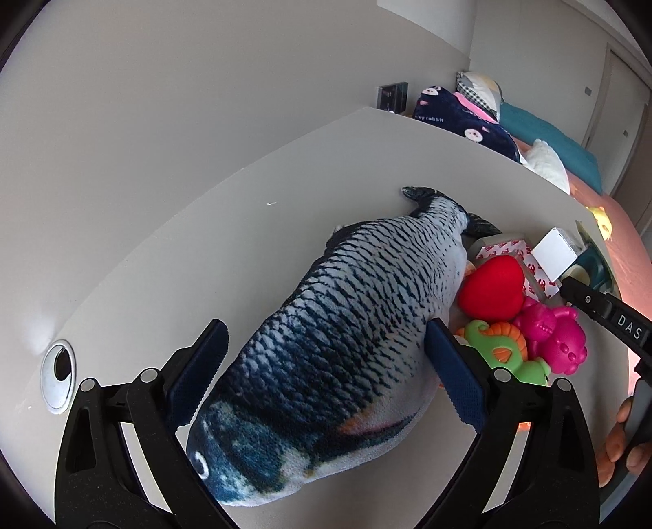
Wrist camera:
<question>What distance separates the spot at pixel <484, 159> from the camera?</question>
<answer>12.1 inches.</answer>
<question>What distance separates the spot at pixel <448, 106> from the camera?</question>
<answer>19.2 inches.</answer>
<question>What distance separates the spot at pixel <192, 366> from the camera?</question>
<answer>3.0 inches.</answer>
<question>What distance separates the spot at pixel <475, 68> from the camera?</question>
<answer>68.5 inches.</answer>
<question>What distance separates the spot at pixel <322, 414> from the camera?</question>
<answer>2.7 inches.</answer>
